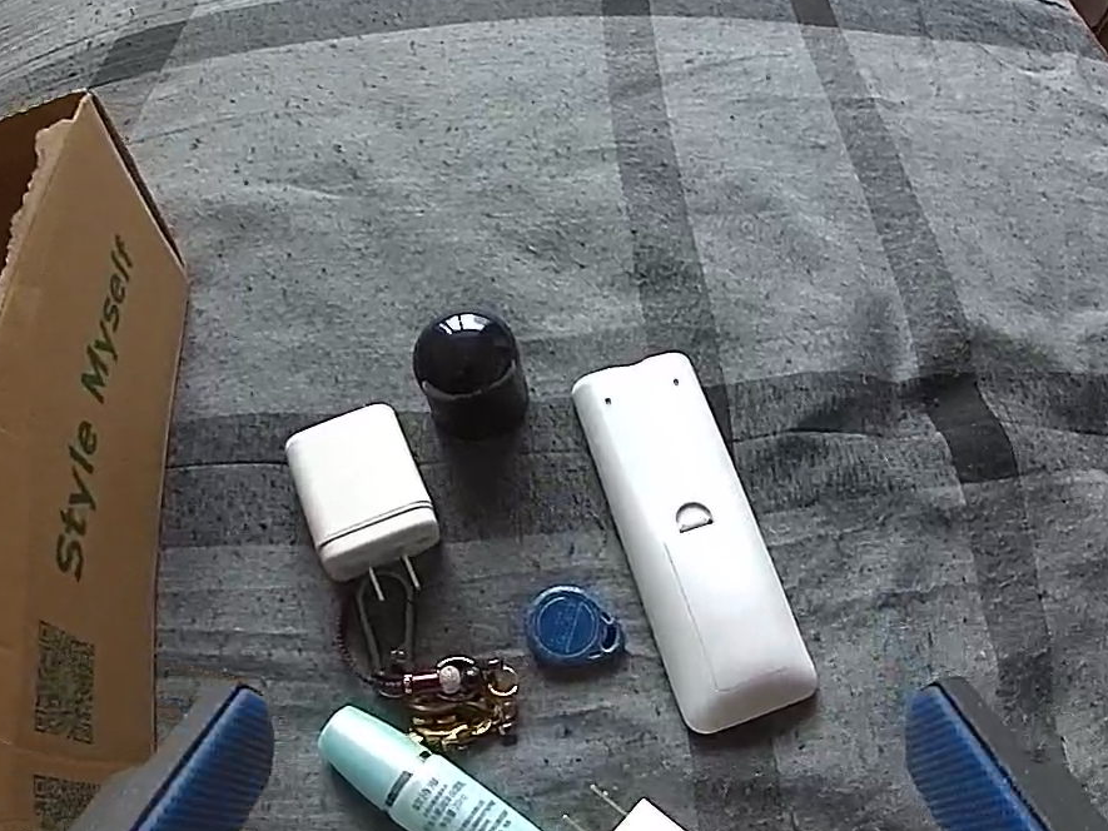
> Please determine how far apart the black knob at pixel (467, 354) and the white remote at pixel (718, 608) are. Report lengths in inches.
Around 4.6 in.
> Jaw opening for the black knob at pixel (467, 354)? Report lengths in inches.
Just about 1.4 in.
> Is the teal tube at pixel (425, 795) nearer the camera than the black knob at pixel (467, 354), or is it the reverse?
The teal tube, by the look of it.
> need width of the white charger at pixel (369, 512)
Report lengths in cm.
Approximately 4.1 cm.
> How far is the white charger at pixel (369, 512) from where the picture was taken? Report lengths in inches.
Approximately 9.7 in.
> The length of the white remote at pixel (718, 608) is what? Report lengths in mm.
Around 132 mm, longest side.
